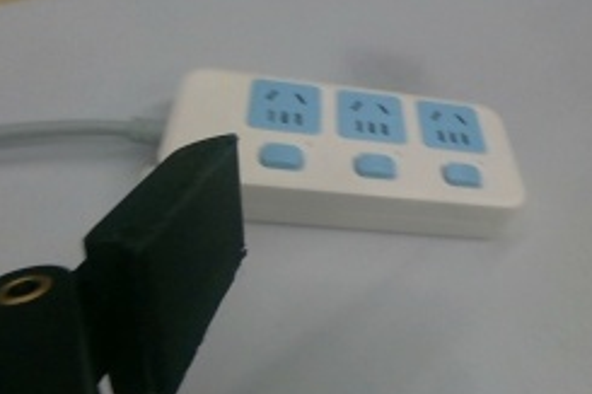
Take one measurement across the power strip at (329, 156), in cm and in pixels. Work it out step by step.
Real size ≈ 16.5 cm
Opposite edges: (164, 136), (519, 180)
Size in pixels = √((519 − 164)² + (180 − 136)²) = 358 px
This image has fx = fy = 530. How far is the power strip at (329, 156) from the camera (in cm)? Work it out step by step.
Distance from the camera = focal length × real size ÷ size in pixels = 530 × 16.5 ÷ 358 = 24.4 cm
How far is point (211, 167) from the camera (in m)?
0.083
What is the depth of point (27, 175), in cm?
22.9
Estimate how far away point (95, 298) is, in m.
0.066
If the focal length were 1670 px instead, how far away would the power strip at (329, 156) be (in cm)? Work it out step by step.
Distance from the camera = focal length × real size ÷ size in pixels = 1670 × 16.5 ÷ 358 = 77.0 cm
